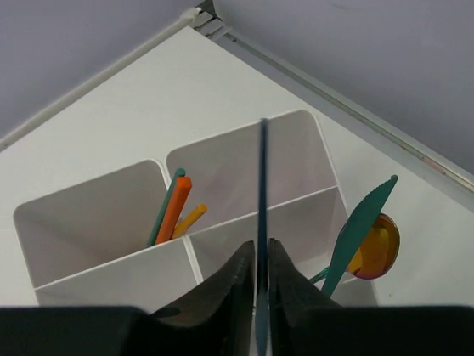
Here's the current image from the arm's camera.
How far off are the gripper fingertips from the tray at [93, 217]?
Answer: ~13 centimeters
